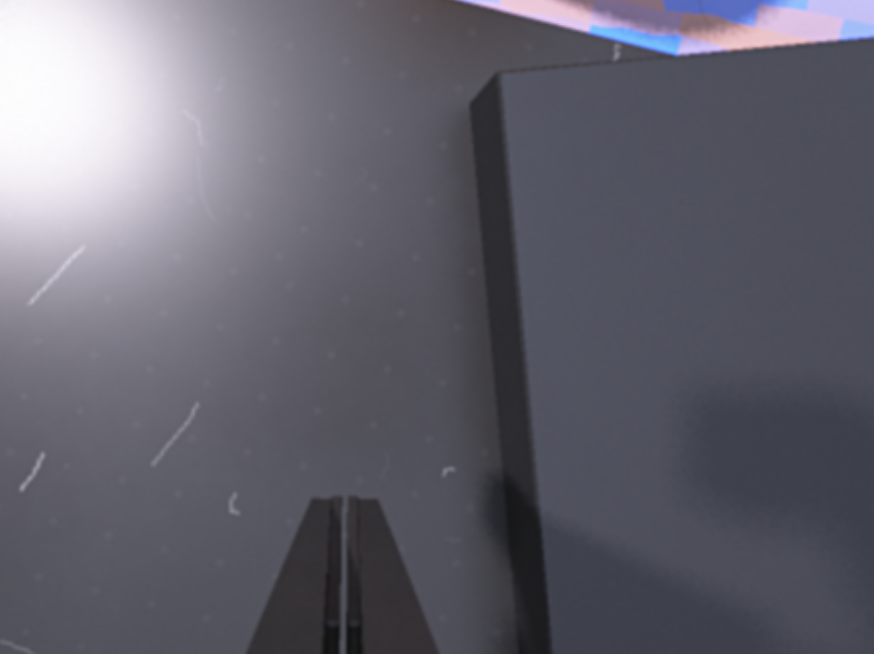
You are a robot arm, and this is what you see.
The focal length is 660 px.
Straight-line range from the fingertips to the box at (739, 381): 108 millimeters.
